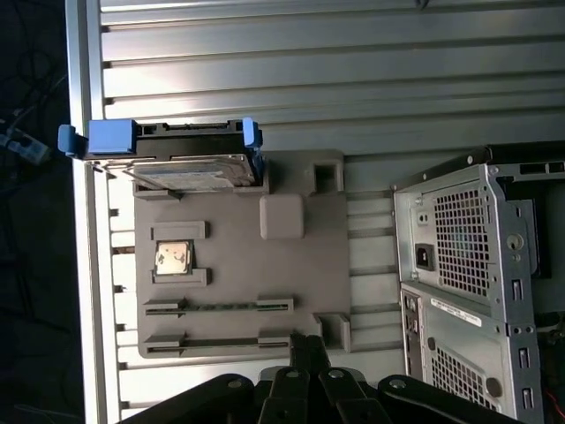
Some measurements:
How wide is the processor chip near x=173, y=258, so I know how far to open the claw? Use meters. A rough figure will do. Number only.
0.03
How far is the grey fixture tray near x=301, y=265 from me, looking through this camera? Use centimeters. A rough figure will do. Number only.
36
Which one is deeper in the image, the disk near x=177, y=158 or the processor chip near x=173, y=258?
processor chip
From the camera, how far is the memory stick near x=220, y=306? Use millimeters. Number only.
345
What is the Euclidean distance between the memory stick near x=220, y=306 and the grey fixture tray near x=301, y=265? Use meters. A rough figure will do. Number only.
0.09
